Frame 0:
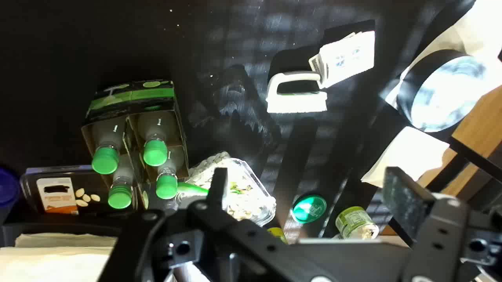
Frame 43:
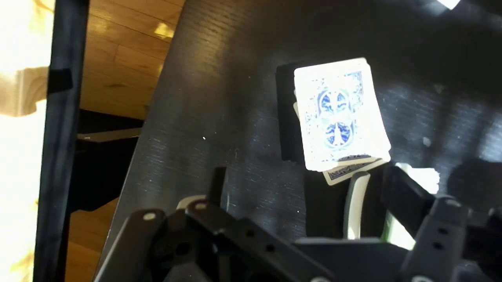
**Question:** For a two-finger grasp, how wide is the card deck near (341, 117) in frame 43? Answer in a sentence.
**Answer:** Measured across, the card deck near (341, 117) in frame 43 comes to 8 cm.

